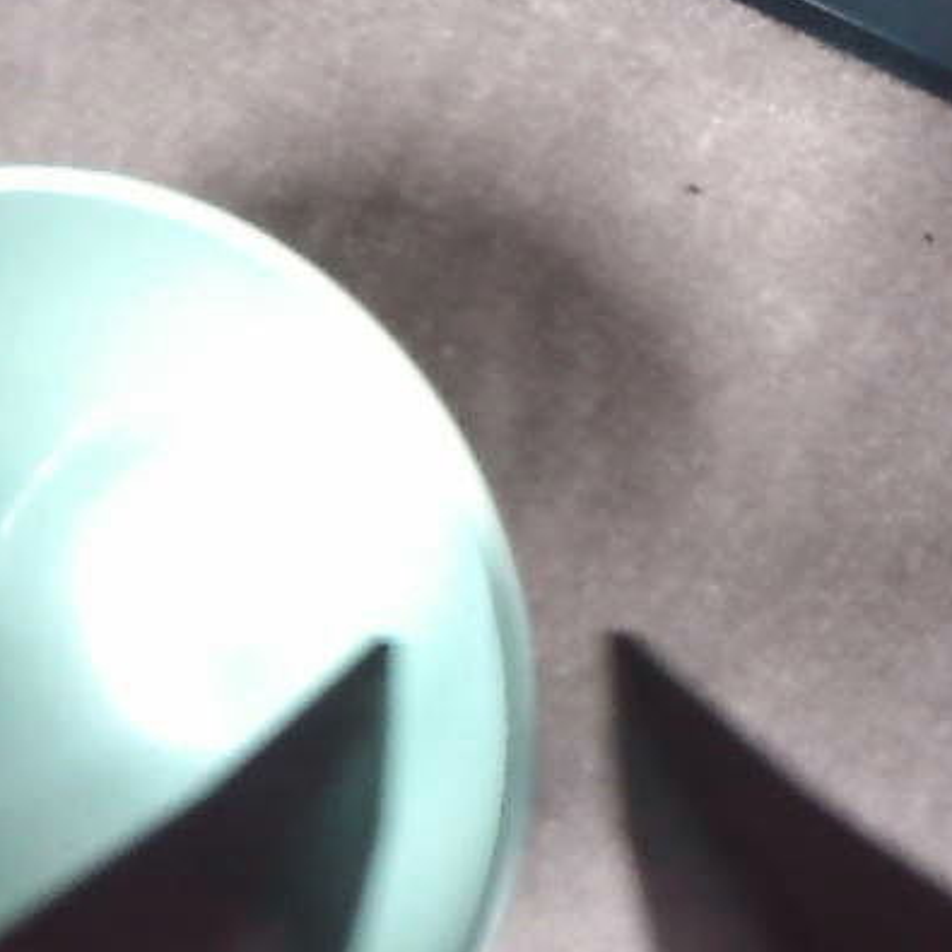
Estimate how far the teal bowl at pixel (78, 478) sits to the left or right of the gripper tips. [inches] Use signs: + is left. 2.6
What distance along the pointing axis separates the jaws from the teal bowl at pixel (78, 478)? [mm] 51
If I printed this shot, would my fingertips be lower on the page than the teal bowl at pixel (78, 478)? yes
